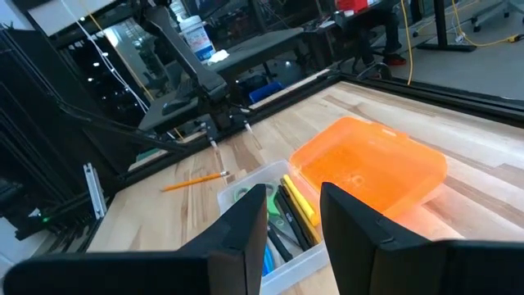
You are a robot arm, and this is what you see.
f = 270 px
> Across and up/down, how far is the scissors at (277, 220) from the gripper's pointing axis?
0.3 centimeters right / 16.9 centimeters down
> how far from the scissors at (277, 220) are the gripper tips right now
27.2 centimeters
